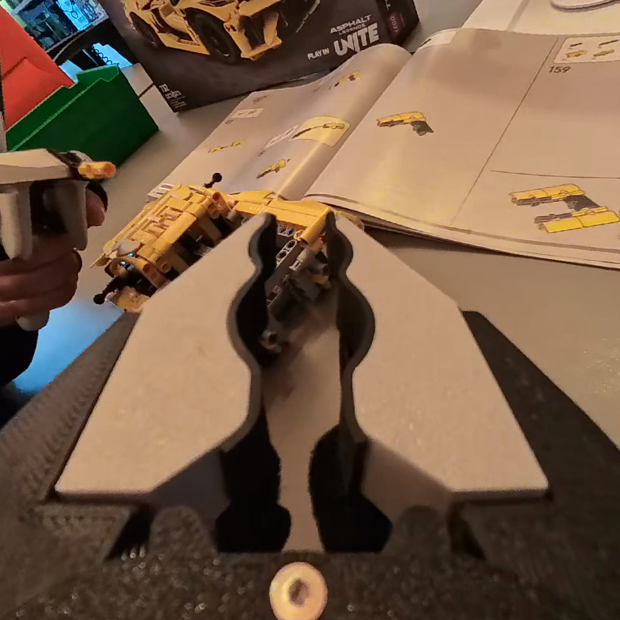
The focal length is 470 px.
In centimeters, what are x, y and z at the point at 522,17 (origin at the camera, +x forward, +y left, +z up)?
(36.9, -17.5, 24.3)

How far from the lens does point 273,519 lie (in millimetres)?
219

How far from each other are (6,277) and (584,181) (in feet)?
1.134

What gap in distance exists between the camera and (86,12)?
389.7 centimetres

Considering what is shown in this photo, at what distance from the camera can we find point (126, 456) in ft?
0.229

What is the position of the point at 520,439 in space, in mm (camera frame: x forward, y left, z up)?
(72, -31, -18)

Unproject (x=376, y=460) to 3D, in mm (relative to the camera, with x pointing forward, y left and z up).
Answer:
(71, -10, -21)

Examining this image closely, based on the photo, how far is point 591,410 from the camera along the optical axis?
182 millimetres

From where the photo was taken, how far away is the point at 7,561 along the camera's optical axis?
2.32 inches

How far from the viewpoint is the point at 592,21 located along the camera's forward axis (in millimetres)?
320

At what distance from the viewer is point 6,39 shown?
0.980m

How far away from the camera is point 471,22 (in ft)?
1.341

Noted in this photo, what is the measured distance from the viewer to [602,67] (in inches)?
11.25
